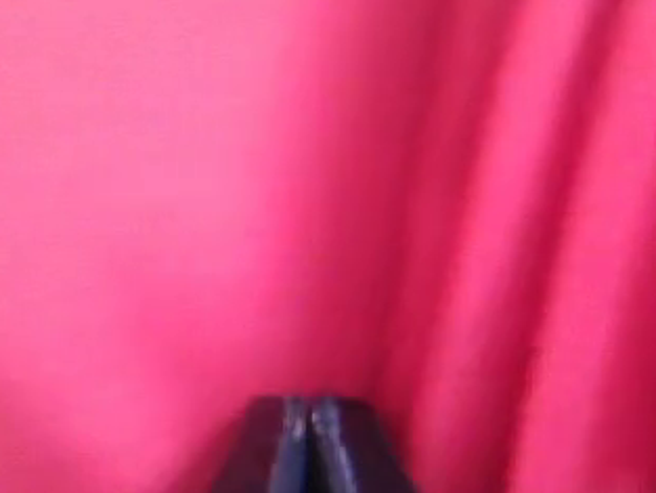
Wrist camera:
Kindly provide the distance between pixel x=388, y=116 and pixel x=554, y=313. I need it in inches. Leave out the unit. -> 1.1
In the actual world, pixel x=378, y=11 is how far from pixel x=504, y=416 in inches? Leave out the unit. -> 1.8
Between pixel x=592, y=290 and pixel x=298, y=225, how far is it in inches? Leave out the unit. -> 1.3
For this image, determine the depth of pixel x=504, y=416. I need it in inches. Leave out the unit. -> 4.4
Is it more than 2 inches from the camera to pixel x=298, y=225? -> Yep.
